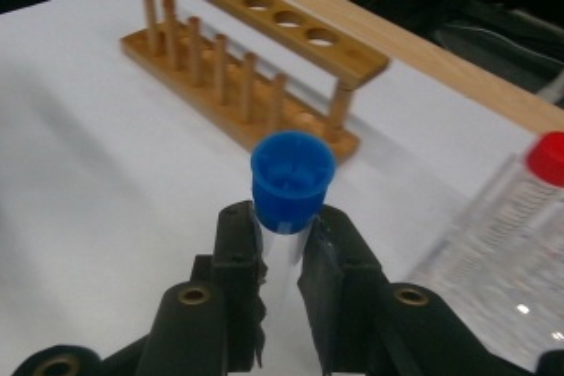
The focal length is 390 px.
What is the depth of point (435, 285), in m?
0.220
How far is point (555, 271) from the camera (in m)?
0.180
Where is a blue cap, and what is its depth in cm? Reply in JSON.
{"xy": [292, 158], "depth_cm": 7.6}
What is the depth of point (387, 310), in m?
0.068
